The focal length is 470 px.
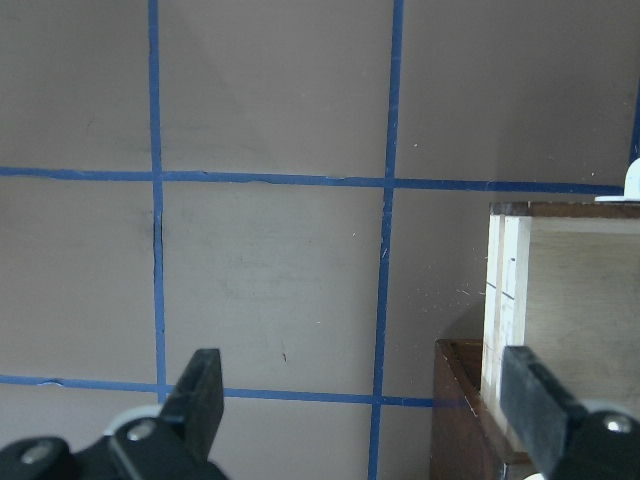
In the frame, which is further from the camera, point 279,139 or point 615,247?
point 279,139

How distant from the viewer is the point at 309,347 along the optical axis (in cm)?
50.6

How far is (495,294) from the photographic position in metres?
0.354

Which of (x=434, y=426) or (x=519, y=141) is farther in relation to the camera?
(x=434, y=426)

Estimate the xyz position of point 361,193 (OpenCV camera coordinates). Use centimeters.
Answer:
(3.4, -4.7, 47.9)

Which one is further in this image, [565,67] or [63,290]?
[63,290]

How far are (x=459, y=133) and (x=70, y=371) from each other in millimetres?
494

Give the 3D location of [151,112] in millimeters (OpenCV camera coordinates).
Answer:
(-179, -129, 475)

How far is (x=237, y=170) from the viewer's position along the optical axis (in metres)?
0.481

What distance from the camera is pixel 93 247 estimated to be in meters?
0.500

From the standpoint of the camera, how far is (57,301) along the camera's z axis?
511 mm

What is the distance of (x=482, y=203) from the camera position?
47.6 cm

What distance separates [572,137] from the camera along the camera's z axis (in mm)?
462

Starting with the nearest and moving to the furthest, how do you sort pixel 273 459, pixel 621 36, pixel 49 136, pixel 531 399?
pixel 531 399 < pixel 621 36 < pixel 49 136 < pixel 273 459

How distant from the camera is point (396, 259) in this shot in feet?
1.601

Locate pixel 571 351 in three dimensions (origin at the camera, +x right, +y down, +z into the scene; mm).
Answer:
(190, 88, 364)

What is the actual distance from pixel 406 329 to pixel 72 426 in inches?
15.59

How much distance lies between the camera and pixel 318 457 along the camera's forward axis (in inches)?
20.68

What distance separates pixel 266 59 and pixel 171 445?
0.431 metres

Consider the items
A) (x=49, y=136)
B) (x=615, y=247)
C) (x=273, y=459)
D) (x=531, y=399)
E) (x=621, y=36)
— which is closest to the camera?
(x=531, y=399)

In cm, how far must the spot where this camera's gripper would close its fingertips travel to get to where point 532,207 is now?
18.6

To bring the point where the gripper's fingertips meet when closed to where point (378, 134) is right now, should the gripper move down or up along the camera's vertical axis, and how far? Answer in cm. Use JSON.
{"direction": "up", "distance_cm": 14.4}

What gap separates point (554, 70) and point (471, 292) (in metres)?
0.234

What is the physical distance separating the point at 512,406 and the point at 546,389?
2.3cm

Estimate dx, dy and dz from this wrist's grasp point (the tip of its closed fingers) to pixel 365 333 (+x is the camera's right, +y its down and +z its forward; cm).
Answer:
(2.9, 6.3, 34.2)

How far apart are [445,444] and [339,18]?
0.423 m

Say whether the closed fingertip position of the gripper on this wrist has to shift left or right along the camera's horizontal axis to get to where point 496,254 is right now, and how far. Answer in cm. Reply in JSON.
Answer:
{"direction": "right", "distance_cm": 11.6}
